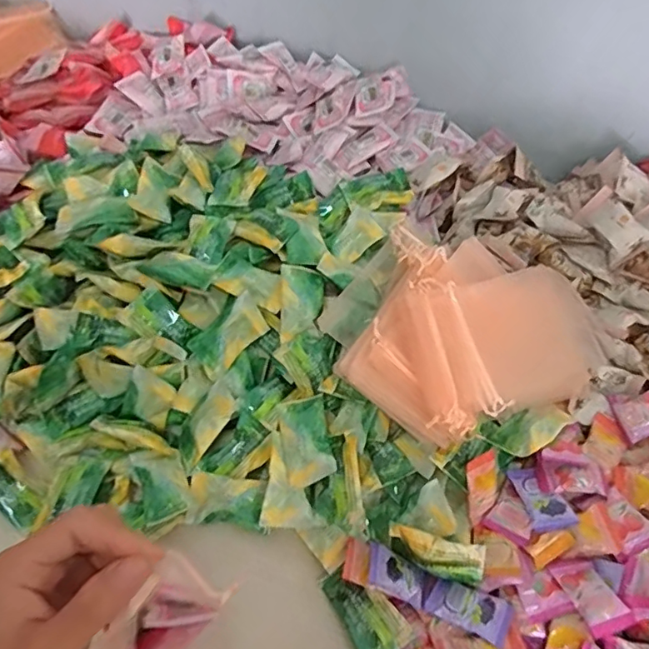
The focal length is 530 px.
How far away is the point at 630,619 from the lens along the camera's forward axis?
0.34 meters

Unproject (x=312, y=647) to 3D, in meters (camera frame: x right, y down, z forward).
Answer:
(-0.009, 0.233, 0.371)

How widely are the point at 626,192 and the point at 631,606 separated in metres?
0.40

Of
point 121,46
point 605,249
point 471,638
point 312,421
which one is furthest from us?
point 121,46

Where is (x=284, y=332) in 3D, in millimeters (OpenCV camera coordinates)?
(-34, 7, 446)

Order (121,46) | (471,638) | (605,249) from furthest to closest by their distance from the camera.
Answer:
(121,46) > (605,249) > (471,638)

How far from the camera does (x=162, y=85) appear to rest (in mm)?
660

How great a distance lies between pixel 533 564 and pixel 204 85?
615 mm

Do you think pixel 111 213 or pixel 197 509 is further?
pixel 111 213

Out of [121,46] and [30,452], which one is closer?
[30,452]

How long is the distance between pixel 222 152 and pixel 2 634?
45.7 centimetres

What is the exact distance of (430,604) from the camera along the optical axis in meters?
0.36

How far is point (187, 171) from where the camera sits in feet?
1.76

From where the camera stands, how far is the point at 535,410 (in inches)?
17.53

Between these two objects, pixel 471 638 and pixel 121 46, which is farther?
pixel 121 46

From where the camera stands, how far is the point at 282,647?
1.222 ft

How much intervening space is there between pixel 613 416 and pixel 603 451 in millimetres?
37

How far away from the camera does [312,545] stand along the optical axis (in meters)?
0.40

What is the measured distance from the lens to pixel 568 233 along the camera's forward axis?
20.16 inches

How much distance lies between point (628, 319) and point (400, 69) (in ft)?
1.28

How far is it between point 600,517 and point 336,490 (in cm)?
19.7

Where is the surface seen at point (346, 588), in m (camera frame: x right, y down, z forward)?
(0.016, 0.194, 0.379)

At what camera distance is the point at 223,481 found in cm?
42.1
